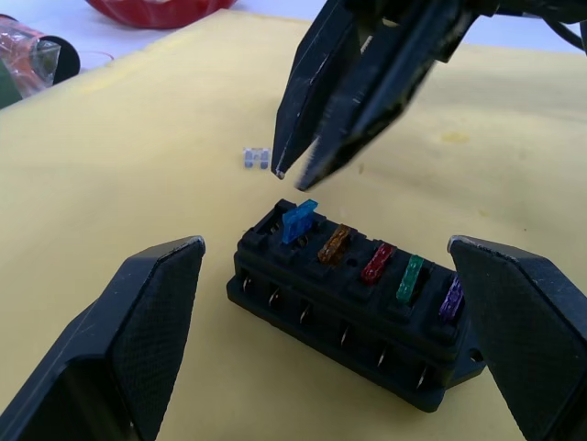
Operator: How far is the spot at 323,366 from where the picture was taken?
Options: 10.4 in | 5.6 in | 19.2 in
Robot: 5.6 in
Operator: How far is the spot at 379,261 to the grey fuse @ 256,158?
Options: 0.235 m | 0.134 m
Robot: 0.134 m
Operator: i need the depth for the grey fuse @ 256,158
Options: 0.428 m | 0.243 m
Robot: 0.243 m
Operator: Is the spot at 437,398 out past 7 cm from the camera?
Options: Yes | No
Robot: Yes
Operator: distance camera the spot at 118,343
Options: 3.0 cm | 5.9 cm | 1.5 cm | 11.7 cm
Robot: 5.9 cm
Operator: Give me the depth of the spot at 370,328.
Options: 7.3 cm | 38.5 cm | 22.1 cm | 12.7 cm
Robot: 12.7 cm
